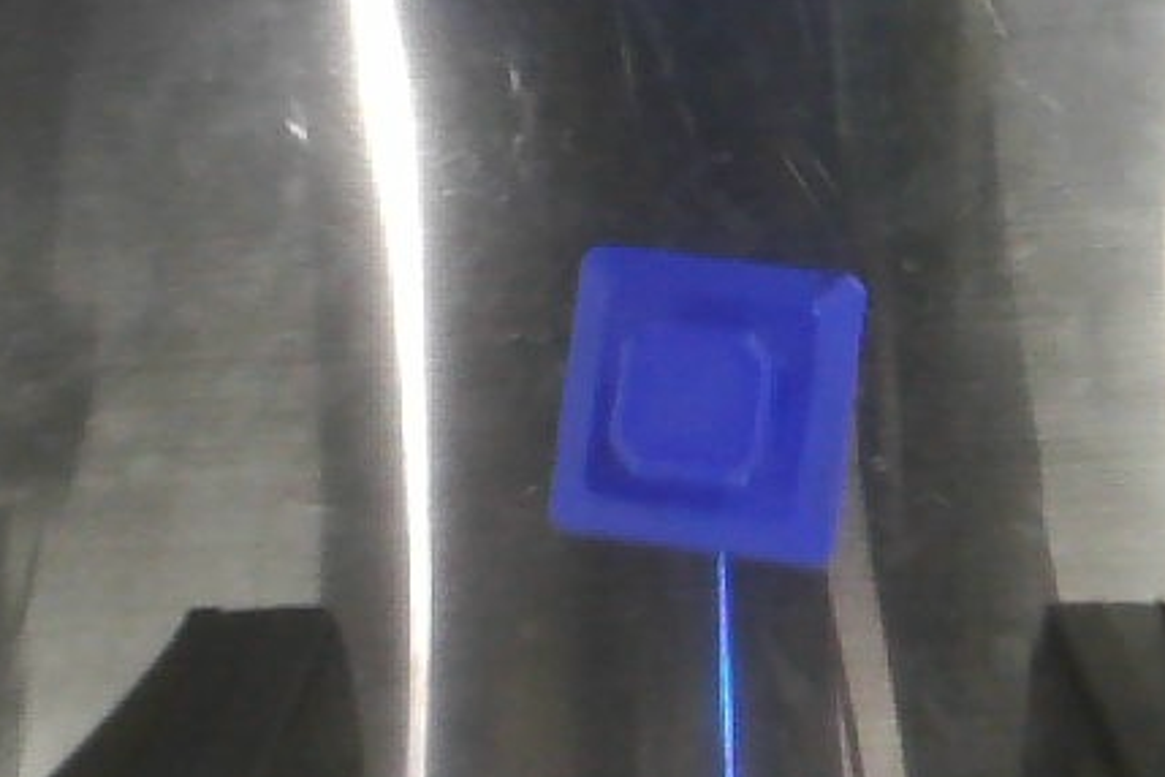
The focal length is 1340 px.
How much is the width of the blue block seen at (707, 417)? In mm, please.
46 millimeters
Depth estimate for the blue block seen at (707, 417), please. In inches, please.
8.3 inches
